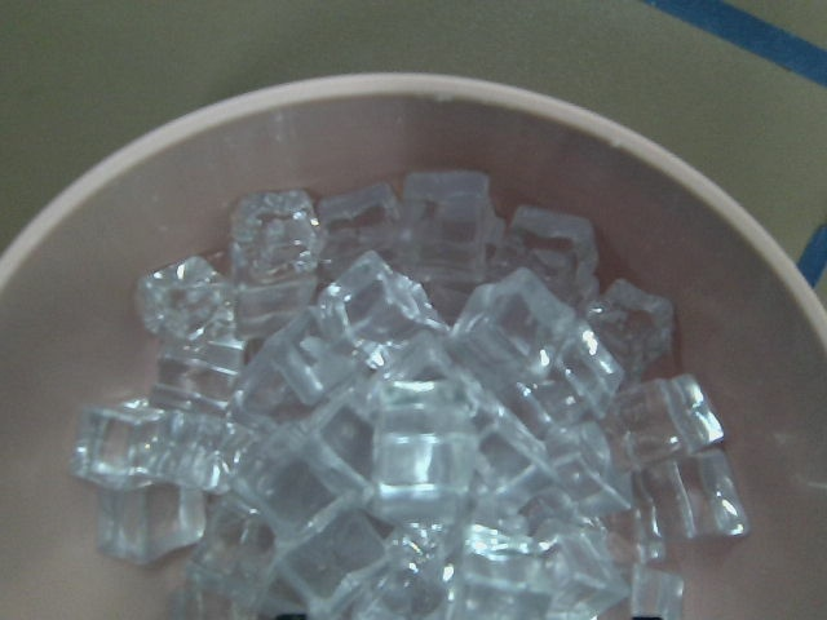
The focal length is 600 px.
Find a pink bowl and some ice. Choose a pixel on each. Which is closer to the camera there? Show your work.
Pink bowl: pixel (145, 209), depth: about 12.8 cm
Ice: pixel (147, 522), depth: about 17.1 cm
Depths: 12.8 < 17.1
Answer: pink bowl
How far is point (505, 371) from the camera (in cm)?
15.6
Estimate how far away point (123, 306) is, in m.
0.15
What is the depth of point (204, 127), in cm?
10.7
